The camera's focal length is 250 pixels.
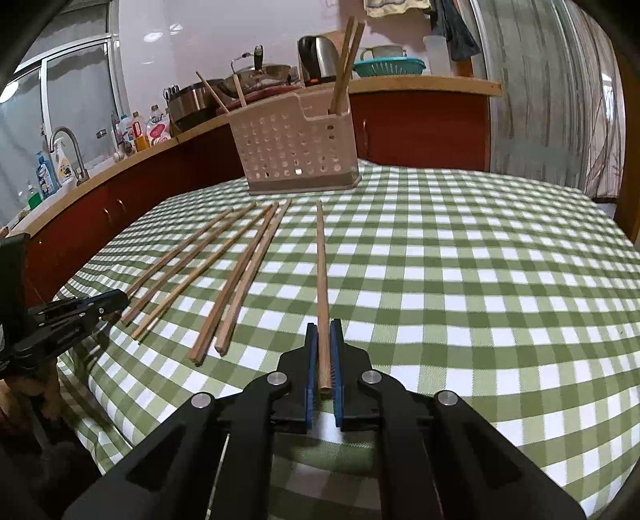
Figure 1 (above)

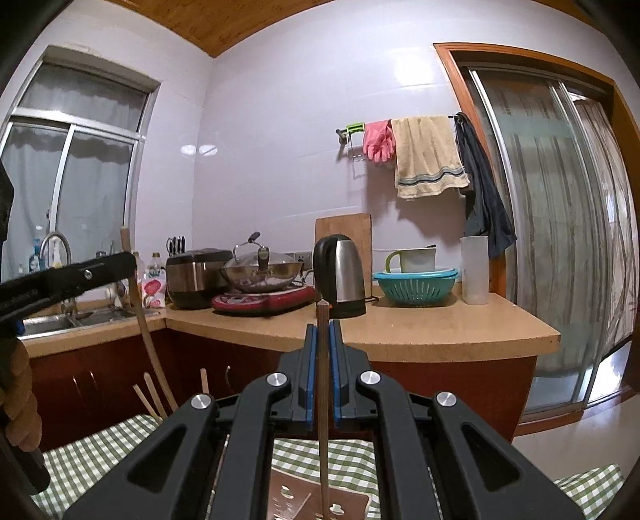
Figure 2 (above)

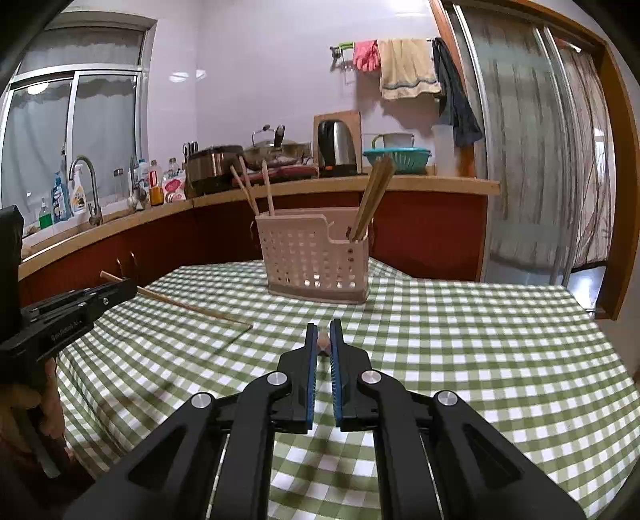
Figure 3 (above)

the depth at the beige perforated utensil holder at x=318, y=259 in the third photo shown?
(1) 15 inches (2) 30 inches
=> 1
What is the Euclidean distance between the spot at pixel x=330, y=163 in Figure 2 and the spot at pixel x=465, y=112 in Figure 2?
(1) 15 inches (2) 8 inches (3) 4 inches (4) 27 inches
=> 4
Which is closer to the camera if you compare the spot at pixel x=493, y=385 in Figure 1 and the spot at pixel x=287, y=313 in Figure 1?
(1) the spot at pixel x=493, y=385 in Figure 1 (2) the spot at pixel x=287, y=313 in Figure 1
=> 1
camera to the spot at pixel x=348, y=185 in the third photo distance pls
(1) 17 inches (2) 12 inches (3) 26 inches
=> 3
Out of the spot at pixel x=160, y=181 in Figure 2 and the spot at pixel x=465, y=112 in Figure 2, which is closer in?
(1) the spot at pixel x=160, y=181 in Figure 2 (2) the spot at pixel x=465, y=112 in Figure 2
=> 2
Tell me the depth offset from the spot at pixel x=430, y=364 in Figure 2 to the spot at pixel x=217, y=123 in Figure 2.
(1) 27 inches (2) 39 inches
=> 2
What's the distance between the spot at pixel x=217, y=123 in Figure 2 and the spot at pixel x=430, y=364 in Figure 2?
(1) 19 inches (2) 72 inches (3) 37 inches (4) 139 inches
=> 2
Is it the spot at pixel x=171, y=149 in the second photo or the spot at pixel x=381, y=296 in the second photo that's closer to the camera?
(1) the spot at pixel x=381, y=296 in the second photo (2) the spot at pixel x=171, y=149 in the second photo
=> 1
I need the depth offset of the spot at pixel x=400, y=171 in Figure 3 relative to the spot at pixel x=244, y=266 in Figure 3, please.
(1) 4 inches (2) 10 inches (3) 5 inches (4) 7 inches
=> 2
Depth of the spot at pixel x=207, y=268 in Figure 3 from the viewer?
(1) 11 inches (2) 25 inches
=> 2
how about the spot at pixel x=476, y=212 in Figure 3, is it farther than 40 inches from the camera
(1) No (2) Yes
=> 1
